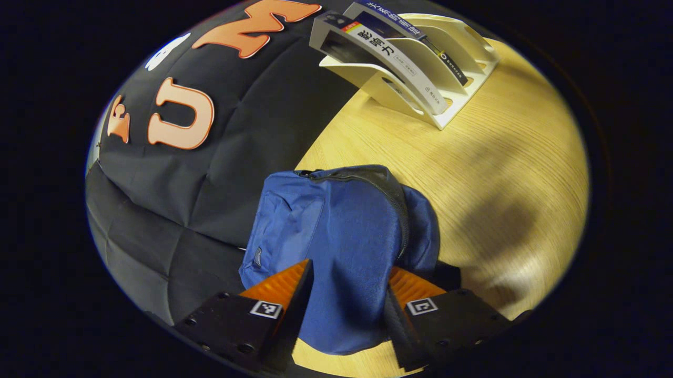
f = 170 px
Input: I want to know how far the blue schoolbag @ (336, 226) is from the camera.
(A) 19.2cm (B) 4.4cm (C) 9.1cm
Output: (A)
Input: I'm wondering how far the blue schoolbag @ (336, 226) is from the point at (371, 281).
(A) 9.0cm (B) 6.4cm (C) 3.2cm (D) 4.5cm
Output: (A)
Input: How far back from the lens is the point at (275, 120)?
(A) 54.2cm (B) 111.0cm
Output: (A)
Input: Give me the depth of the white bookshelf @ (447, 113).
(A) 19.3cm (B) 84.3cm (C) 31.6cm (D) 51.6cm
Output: (A)
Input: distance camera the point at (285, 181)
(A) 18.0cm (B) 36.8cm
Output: (B)
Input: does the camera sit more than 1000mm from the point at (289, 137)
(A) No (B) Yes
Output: (A)
